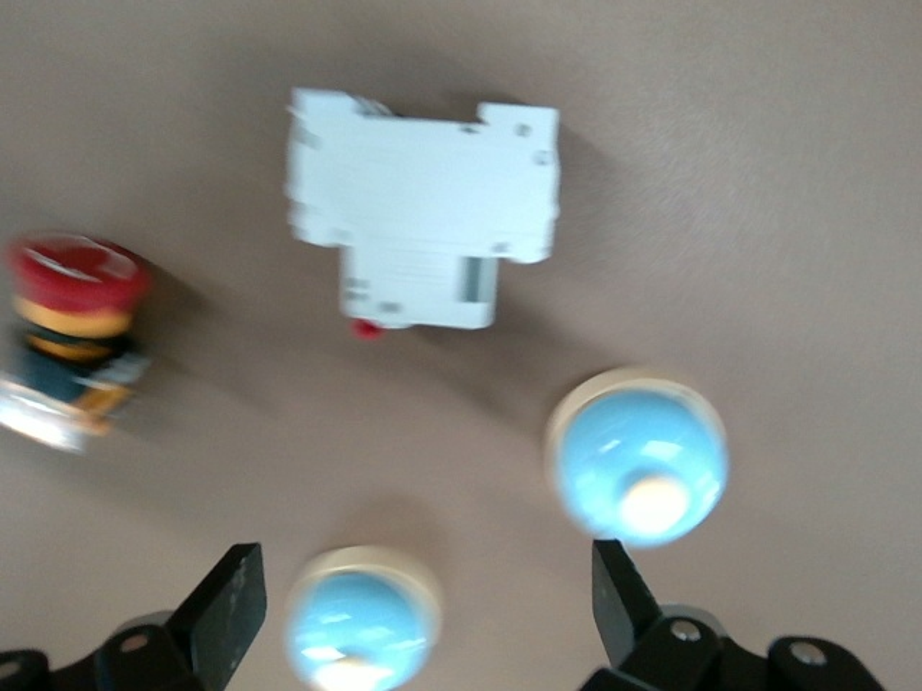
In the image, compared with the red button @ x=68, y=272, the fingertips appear lower.
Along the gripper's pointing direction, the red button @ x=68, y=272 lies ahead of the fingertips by 3.7 cm.
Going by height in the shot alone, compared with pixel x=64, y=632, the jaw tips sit higher.
